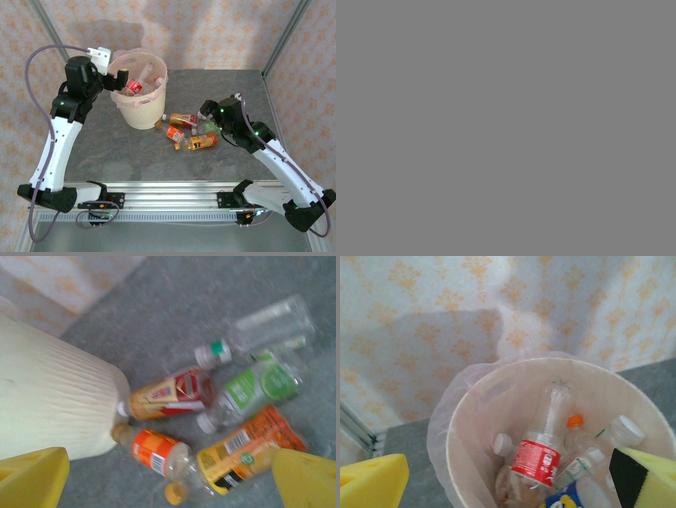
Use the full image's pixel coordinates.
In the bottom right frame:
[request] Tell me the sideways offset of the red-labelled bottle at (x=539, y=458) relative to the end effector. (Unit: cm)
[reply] Right by 4.2 cm.
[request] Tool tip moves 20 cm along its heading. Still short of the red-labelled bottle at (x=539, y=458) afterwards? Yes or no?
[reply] No.
